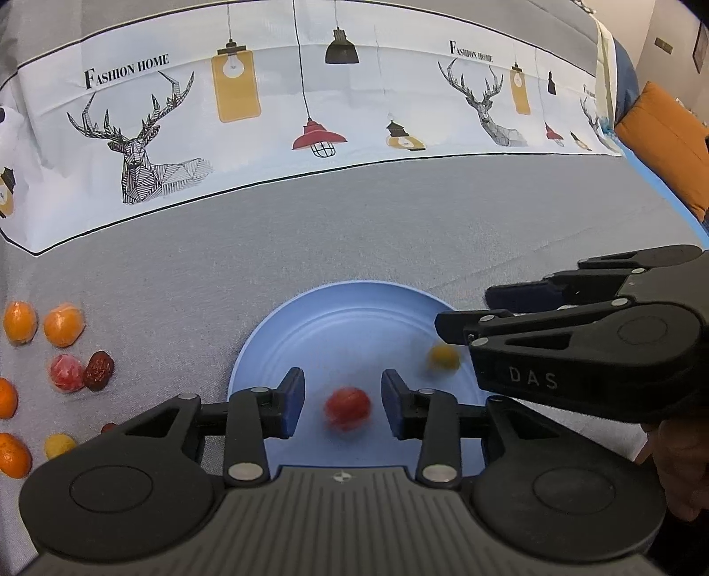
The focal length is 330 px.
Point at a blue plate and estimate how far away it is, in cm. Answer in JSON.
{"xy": [343, 332], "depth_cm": 25.4}
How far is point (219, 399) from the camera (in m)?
0.215
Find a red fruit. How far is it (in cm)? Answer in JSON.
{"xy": [348, 409], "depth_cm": 19.7}
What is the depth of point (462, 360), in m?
0.248
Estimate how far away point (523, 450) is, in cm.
6.2
